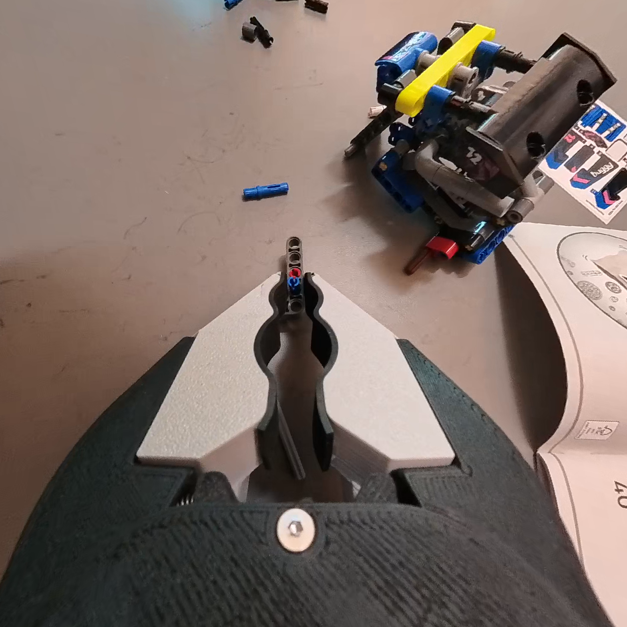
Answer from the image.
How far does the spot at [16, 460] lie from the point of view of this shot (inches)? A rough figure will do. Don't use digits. Five inches.
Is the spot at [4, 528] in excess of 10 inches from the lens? No.
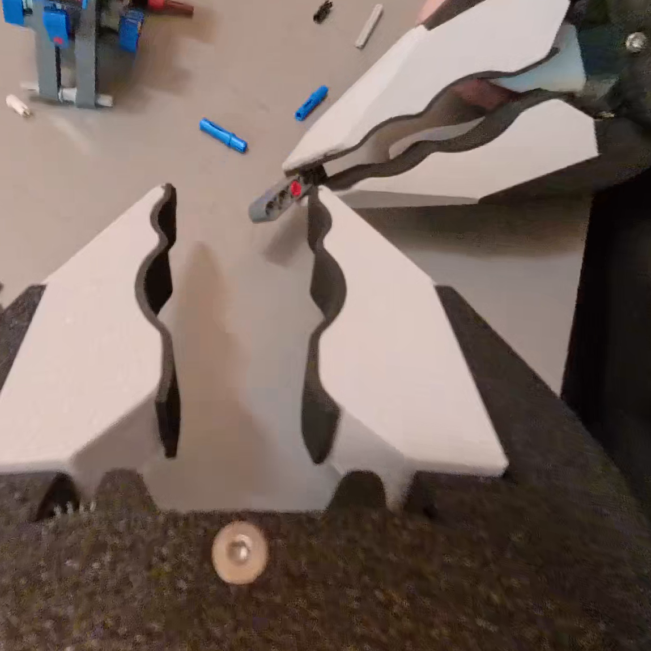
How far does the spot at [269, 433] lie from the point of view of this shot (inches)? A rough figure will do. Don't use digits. Six inches.
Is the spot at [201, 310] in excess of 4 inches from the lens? Yes.
